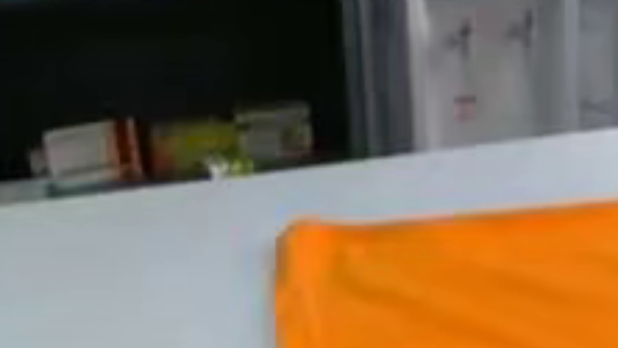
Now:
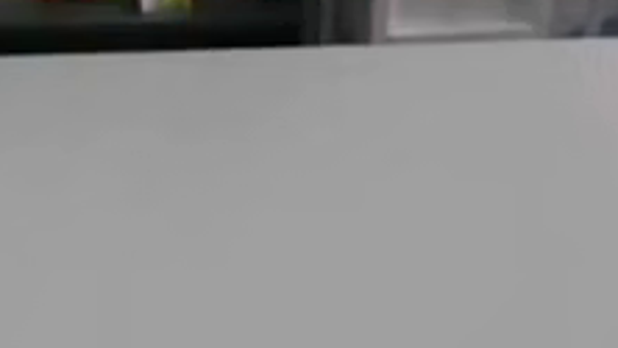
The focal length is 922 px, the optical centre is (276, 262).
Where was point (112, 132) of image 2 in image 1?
[210, 229]
